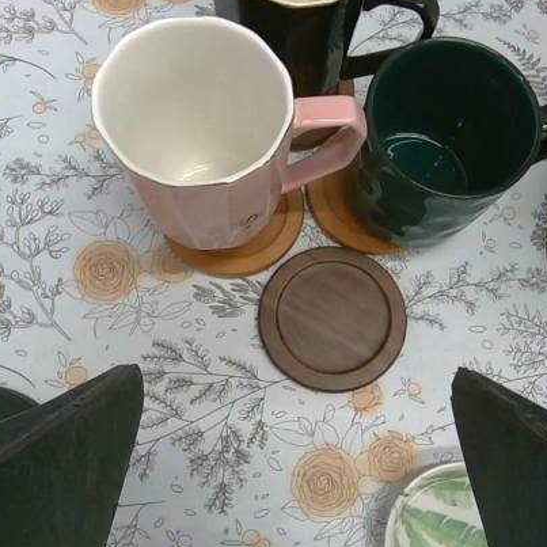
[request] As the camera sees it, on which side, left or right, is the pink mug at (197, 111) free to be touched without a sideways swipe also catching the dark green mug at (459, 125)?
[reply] left
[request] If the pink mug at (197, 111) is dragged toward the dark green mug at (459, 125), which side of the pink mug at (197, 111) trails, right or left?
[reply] left
